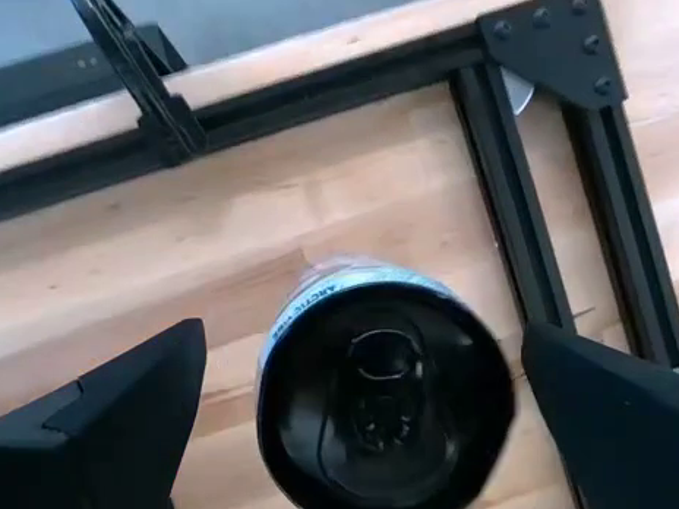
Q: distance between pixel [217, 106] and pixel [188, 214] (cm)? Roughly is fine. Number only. 6
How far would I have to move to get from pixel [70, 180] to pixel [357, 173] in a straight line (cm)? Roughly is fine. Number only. 14
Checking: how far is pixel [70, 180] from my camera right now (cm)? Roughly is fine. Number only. 23
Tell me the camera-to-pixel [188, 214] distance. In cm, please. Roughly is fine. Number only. 25
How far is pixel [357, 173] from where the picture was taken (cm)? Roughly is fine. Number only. 25
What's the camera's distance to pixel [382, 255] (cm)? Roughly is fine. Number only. 25
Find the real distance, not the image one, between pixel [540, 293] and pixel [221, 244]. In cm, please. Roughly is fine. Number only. 17
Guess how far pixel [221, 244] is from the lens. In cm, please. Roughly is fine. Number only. 25
